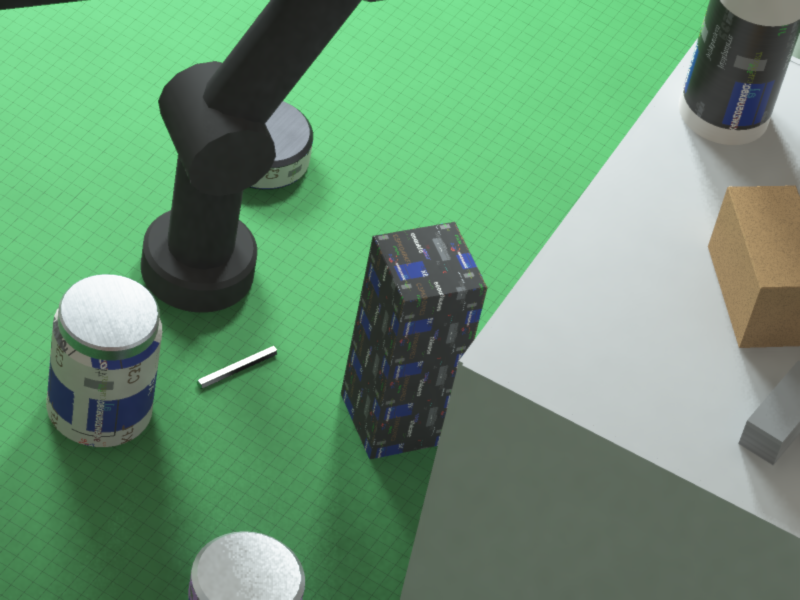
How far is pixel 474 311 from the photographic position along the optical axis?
2132mm

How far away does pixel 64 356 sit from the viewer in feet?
7.003

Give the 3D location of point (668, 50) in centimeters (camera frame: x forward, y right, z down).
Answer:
(260.3, 24.7, -23.0)

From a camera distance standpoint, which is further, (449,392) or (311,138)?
(311,138)

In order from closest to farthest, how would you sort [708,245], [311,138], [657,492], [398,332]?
[657,492]
[708,245]
[398,332]
[311,138]

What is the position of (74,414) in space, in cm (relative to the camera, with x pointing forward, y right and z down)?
(217.2, -25.0, 8.8)

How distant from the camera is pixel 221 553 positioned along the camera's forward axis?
2109mm

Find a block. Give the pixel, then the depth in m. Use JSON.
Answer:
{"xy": [775, 420], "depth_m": 1.802}

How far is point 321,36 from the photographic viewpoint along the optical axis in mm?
2135

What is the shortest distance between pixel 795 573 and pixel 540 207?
27.96 inches

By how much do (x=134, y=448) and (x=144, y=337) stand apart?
120 mm

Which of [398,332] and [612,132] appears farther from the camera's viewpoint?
[612,132]

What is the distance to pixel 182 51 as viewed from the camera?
8.232ft

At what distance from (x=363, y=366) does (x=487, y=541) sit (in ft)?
1.024

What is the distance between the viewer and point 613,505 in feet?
6.038

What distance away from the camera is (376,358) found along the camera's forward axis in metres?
2.174

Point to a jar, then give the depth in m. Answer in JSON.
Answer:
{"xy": [104, 361], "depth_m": 2.125}

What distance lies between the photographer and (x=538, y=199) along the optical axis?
2.451 meters

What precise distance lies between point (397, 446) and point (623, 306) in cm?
39.8
